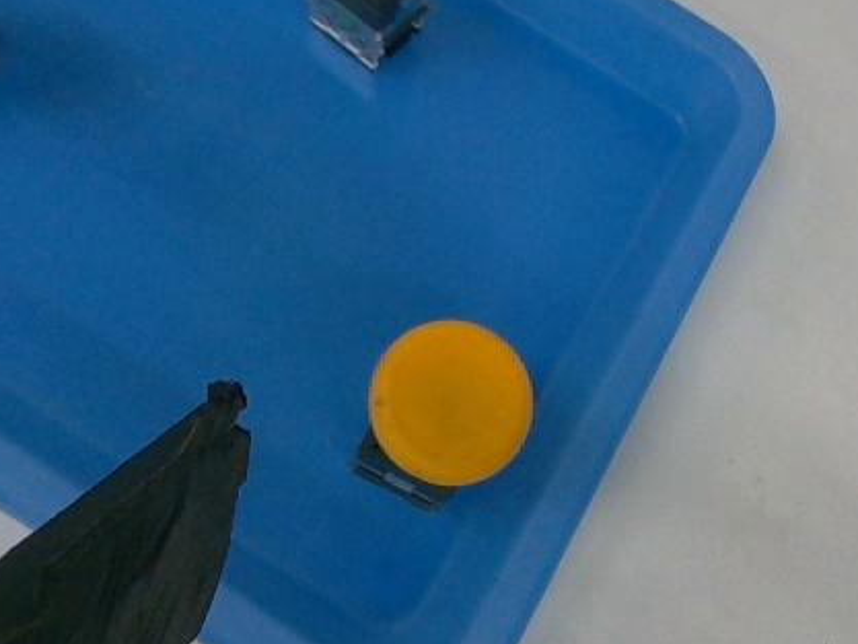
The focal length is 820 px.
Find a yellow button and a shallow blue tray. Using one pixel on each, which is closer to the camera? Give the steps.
Yellow button: pixel (449, 387), depth: about 18.7 cm
Shallow blue tray: pixel (180, 196), depth: about 26.7 cm
Compare the depths: 18.7 < 26.7
Closer to the camera: yellow button
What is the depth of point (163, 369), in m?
0.244
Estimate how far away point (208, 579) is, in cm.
9.0
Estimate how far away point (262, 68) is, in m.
0.291
